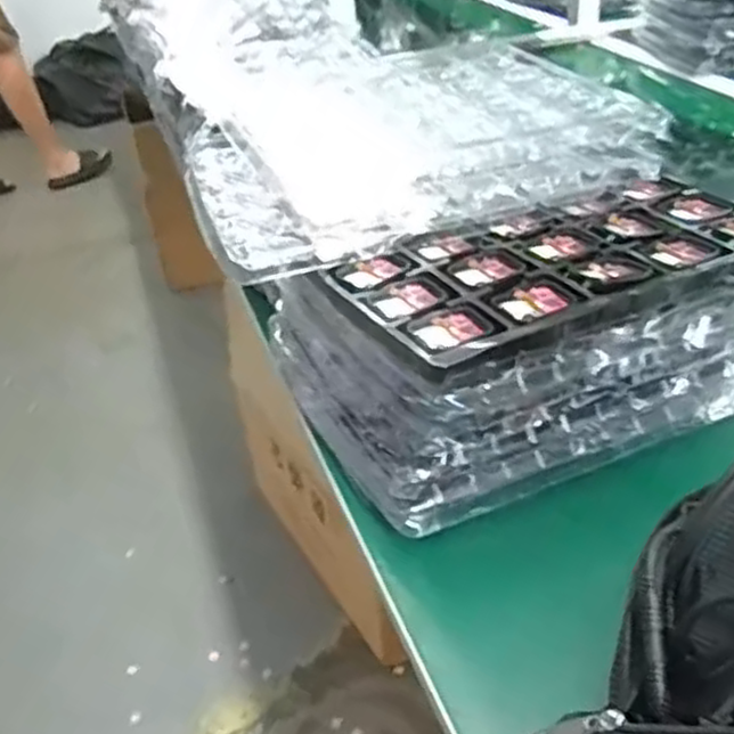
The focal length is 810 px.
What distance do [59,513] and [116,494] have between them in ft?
0.40

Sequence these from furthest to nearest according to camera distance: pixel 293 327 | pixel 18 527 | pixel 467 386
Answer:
1. pixel 18 527
2. pixel 293 327
3. pixel 467 386

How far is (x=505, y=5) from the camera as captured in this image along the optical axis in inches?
71.13

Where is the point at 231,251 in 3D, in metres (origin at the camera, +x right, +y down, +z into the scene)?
(-0.090, -0.075, 0.560)

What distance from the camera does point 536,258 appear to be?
530 millimetres

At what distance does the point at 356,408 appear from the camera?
0.54 metres

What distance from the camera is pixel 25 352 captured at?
211.5 cm

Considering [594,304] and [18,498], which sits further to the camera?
[18,498]

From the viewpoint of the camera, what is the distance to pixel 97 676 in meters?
1.28

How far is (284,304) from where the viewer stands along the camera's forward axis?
66.1 cm

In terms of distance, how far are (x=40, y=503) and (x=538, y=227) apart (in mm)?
1464

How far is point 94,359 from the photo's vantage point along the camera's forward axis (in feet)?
6.82

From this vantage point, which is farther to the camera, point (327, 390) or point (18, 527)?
point (18, 527)

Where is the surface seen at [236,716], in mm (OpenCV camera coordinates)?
(-205, 544, 1210)

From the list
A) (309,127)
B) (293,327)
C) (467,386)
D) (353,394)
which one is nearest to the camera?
(467,386)

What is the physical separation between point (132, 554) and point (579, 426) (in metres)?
1.22

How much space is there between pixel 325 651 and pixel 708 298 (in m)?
1.00

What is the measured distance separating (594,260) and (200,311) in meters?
1.81

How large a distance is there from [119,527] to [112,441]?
8.75 inches

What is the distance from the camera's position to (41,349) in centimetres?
212.7

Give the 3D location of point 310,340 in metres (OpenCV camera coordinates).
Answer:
(-0.042, -0.018, 0.613)

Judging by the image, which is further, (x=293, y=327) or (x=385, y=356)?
(x=293, y=327)

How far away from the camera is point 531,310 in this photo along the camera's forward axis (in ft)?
1.58
